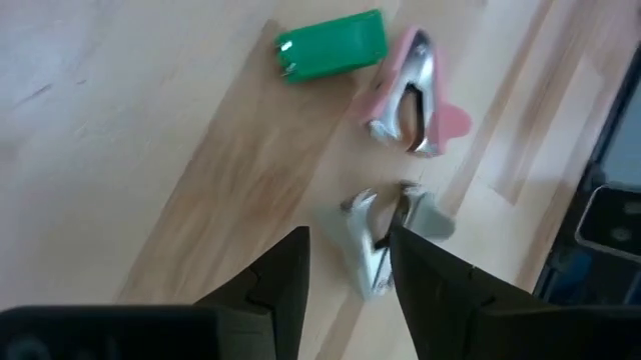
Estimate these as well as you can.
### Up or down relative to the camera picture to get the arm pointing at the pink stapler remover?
Up.

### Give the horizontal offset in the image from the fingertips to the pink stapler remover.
1.0 inches to the right.

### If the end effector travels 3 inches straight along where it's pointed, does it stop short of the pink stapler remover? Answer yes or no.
No.

